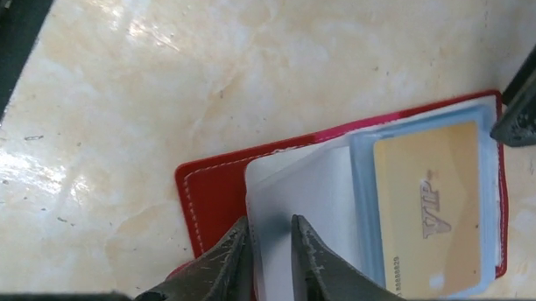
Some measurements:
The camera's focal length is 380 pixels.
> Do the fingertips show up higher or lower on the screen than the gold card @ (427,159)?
lower
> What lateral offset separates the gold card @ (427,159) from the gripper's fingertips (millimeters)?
73 right
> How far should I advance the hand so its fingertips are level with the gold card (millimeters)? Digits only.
39
